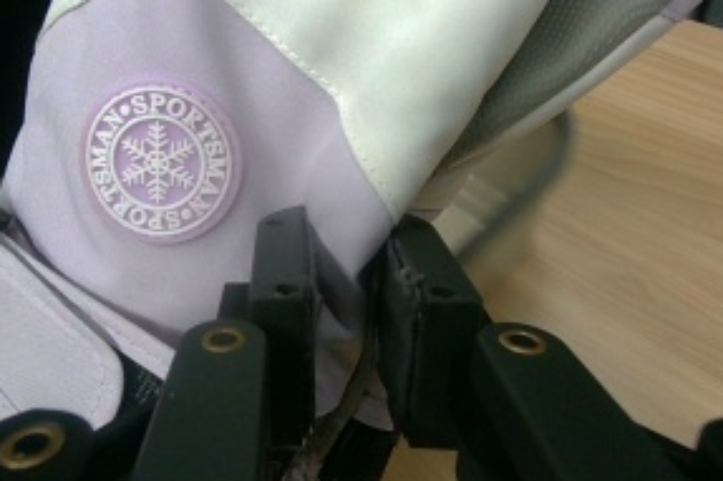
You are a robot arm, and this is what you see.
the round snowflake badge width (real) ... 1.0 inches.
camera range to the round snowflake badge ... 3.7 inches.
